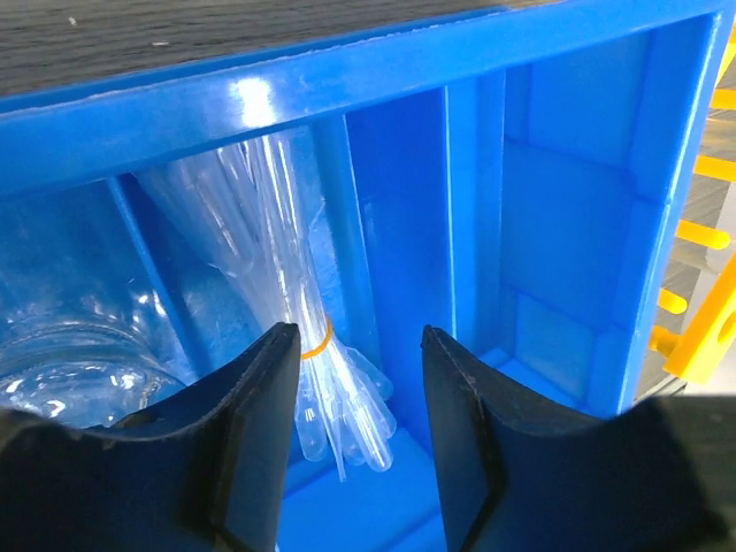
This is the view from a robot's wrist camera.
The blue bin at x=346, y=93 and the spot at pixel x=470, y=270: which of them is farther from the lens? -> spot at pixel x=470, y=270
